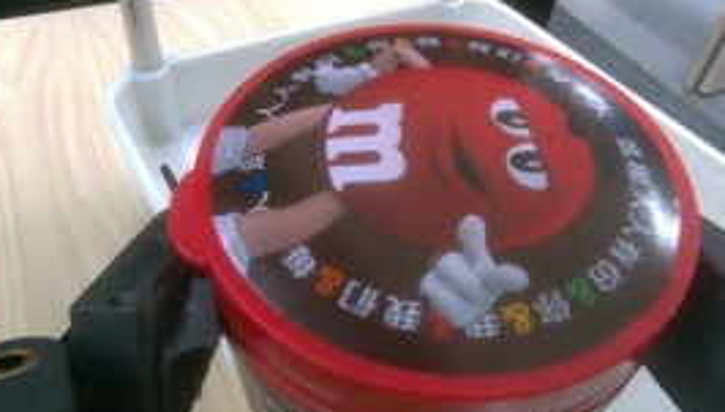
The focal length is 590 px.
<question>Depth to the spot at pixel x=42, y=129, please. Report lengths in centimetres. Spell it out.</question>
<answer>thirty-three centimetres</answer>
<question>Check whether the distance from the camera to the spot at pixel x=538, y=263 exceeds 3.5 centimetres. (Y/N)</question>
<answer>Y</answer>
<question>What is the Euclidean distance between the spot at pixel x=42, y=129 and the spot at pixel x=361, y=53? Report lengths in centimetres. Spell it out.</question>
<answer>thirty-one centimetres</answer>
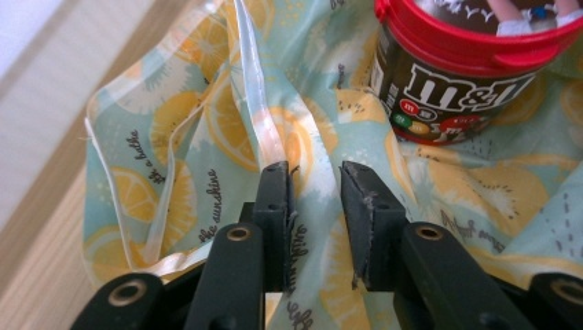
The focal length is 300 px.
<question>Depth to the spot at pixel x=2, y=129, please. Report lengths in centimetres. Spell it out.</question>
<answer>eleven centimetres</answer>
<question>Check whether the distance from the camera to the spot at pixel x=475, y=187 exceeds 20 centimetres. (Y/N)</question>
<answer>N</answer>
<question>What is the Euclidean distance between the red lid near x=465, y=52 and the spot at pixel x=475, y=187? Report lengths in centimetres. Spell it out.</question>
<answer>seven centimetres</answer>
